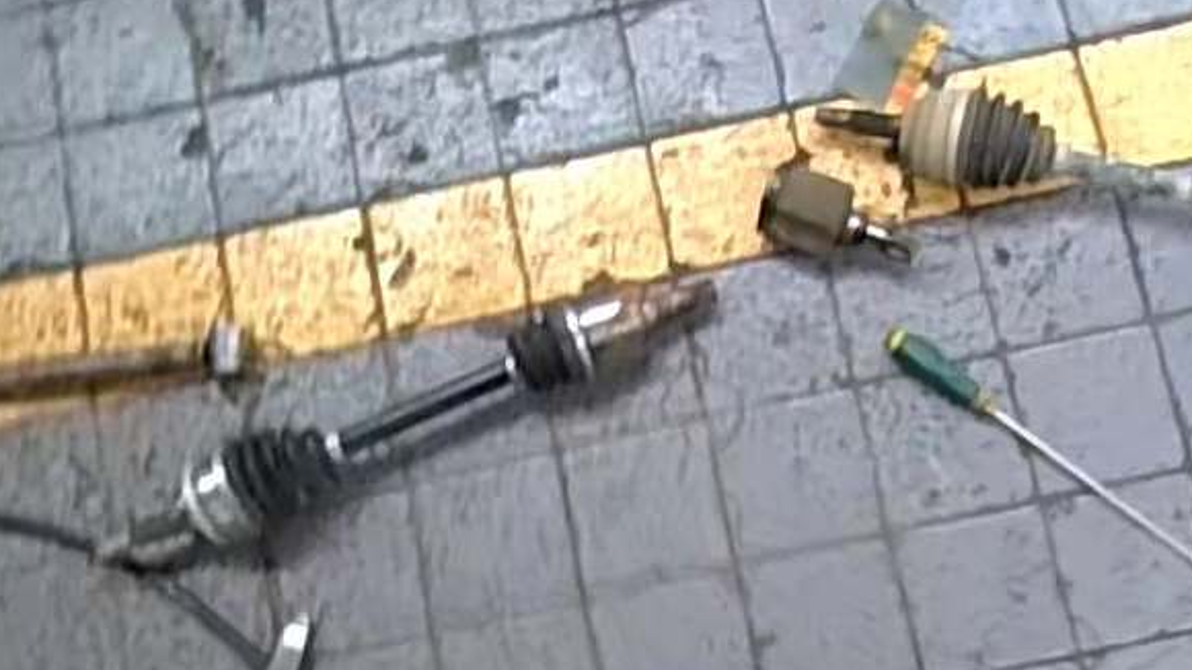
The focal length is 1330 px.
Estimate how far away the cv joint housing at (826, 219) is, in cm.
133.2
